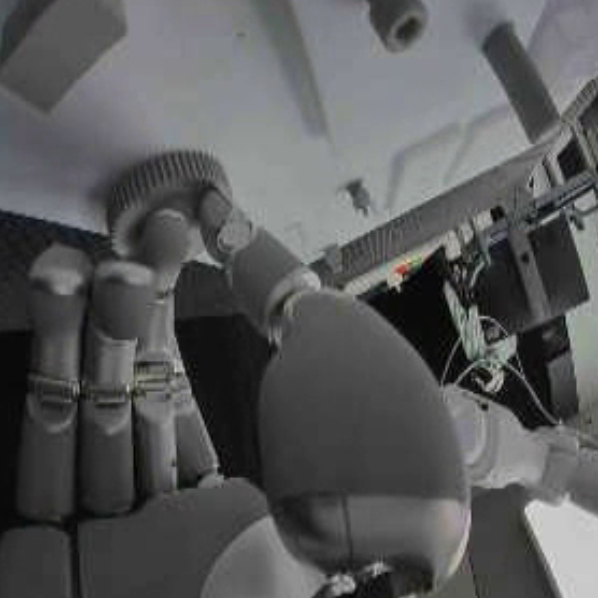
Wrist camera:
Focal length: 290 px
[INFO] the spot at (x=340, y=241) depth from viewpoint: 352 millimetres.
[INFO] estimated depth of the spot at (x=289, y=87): 100 millimetres.
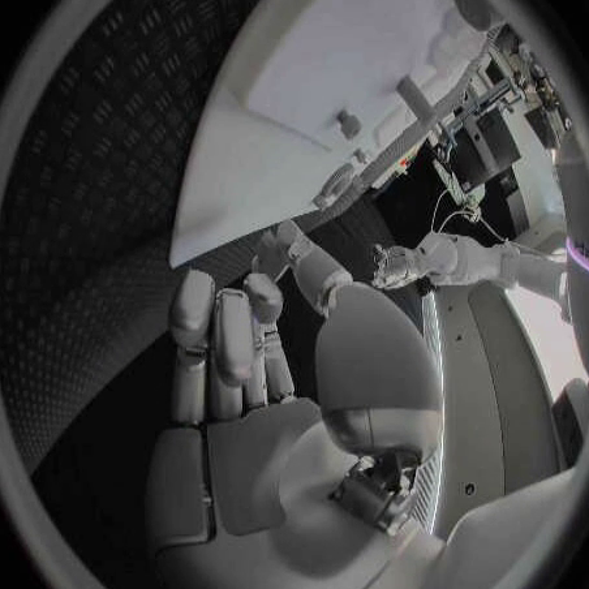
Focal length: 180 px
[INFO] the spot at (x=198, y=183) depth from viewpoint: 81 millimetres.
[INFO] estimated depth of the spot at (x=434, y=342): 1981 millimetres.
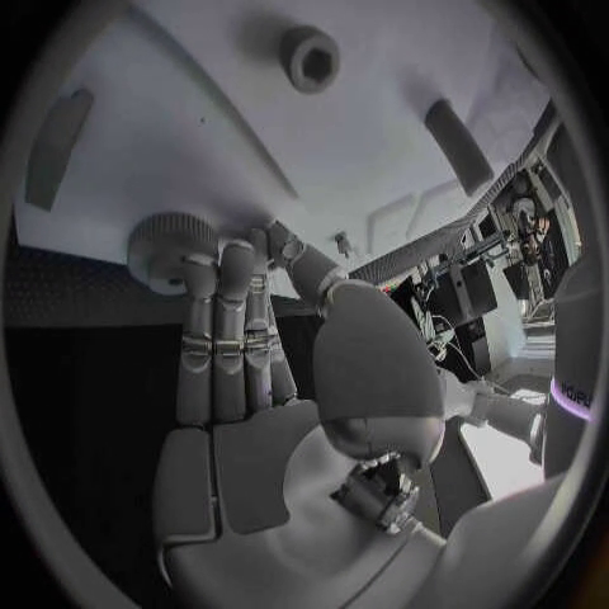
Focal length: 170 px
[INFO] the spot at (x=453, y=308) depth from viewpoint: 873 millimetres.
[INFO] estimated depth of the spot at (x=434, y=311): 987 millimetres.
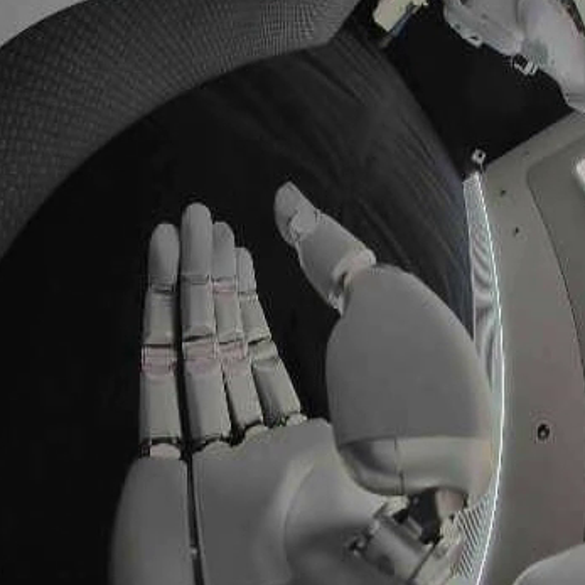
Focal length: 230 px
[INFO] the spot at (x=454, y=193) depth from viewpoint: 1902 millimetres.
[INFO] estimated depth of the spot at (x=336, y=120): 1042 millimetres.
